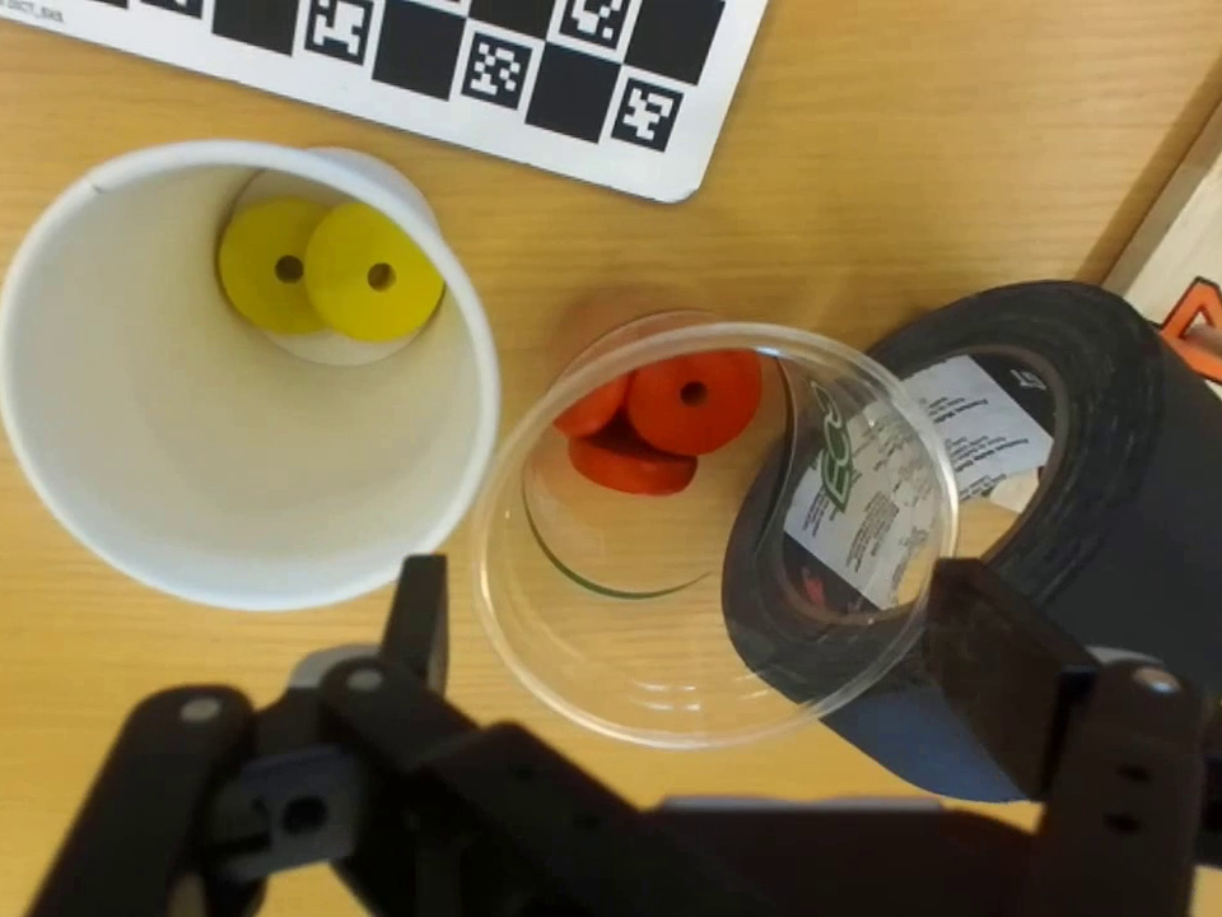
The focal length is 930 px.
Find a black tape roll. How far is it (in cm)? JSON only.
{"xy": [1148, 549], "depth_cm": 17.8}
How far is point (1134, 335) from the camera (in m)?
0.20
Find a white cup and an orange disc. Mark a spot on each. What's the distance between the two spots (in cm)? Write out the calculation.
White cup: at (248, 469), depth ≈ 22.1 cm
Orange disc: at (695, 392), depth ≈ 26.0 cm
Difference across the image ≈ 11.5 cm
Depth difference = 26.0 - 22.1 = 3.9 cm
Distance = sqrt(difference across the image^2 + depth difference^2) = sqrt(11.5^2 + 3.9^2) = 12.1 cm
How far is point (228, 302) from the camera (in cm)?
26.1
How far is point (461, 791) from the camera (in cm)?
8.8
